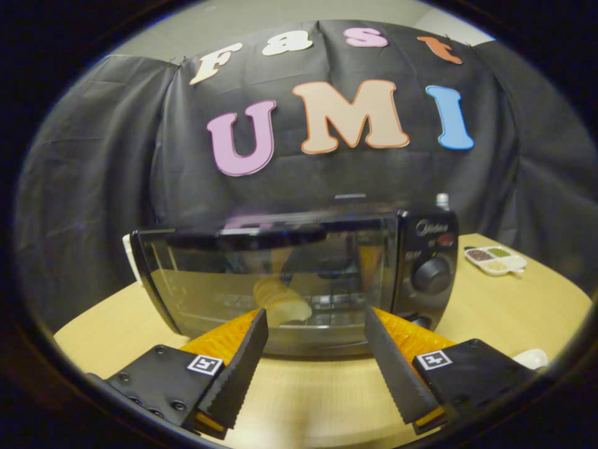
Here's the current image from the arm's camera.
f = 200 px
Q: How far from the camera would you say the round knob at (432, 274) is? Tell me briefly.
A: The estimated depth of the round knob at (432, 274) from the camera is 12.4 cm.
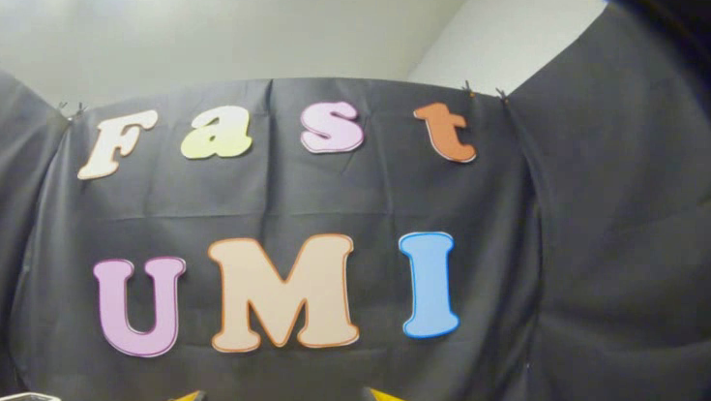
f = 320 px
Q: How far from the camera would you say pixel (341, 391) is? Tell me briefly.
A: The estimated depth of pixel (341, 391) from the camera is 58.5 cm.
